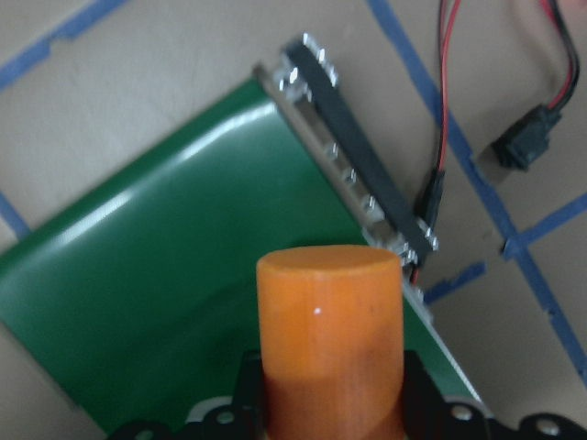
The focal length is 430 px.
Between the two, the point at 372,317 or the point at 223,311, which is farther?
the point at 223,311

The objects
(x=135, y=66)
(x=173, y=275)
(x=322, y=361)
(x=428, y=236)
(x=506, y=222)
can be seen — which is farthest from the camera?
(x=506, y=222)

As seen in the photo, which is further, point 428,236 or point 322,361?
point 428,236

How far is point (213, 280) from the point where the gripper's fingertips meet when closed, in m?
0.060

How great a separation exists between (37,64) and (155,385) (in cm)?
18.1

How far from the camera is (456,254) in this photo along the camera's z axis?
0.257 m

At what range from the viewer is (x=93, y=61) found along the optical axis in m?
0.230

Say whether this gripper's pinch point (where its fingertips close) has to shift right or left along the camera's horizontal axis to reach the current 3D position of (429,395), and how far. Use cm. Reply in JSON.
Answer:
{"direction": "right", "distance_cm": 2.6}

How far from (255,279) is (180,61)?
5.14 inches

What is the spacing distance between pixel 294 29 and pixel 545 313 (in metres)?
0.229

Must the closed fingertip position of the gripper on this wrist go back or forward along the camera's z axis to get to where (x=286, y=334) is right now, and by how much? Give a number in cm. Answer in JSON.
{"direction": "back", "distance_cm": 3.5}

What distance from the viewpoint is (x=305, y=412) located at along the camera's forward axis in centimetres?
12.1

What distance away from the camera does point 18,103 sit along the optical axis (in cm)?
23.4

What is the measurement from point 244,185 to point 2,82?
6.47 inches

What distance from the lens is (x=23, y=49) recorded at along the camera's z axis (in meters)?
0.228

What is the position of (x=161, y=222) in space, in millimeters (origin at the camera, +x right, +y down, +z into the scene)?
(-55, 0, 173)

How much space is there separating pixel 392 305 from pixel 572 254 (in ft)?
0.632

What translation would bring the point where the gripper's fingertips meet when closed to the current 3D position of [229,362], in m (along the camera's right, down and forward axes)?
(-0.041, 0.004, 0.026)

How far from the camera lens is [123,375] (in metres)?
0.186

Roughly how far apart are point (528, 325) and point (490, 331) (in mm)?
25

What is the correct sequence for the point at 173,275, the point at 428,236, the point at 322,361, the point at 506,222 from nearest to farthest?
the point at 322,361, the point at 173,275, the point at 428,236, the point at 506,222

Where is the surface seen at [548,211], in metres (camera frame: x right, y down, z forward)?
(0.150, -0.006, 0.253)

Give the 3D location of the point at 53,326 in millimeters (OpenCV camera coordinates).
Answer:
(-103, 45, 180)

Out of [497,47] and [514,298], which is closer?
[497,47]

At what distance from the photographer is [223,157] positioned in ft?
0.552

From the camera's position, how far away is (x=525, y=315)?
26.7 centimetres

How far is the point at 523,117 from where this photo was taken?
0.240 m
